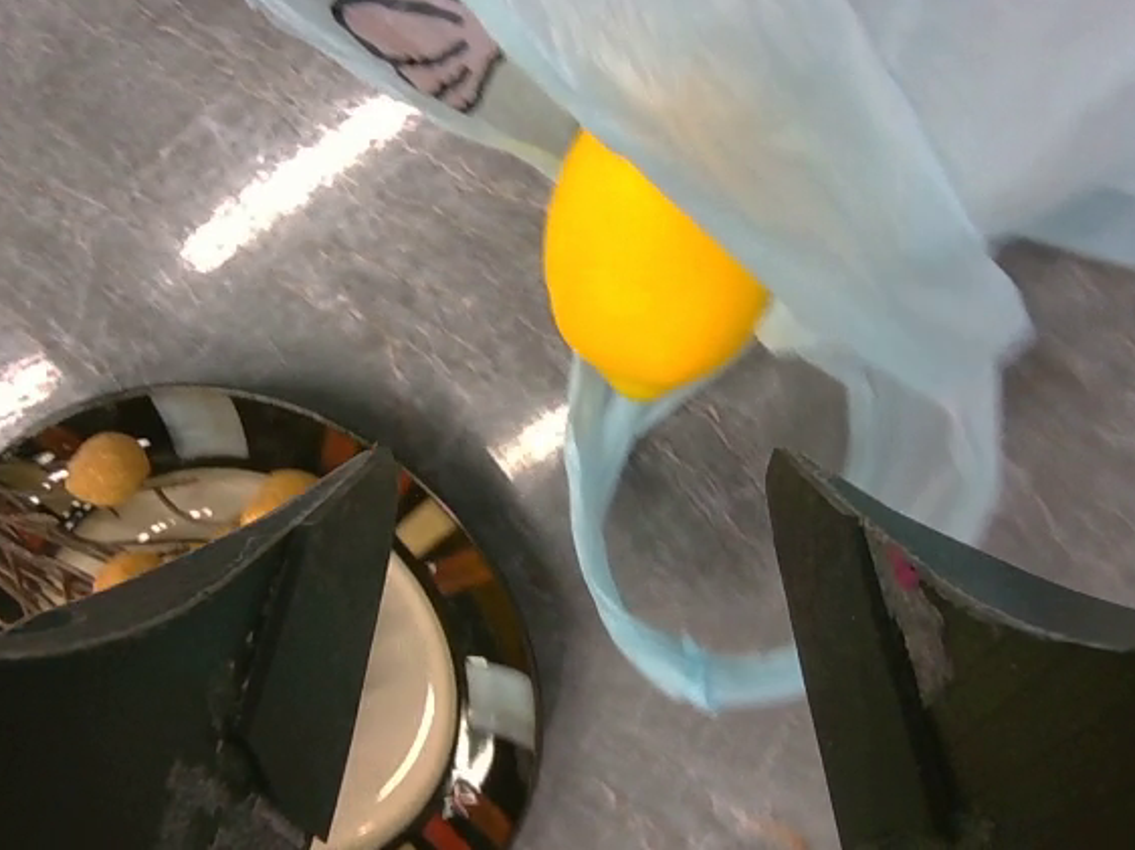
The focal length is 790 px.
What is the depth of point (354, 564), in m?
0.12
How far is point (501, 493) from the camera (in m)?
0.27
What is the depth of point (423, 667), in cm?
27.7
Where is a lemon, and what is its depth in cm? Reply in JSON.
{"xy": [651, 303], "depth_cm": 19.8}
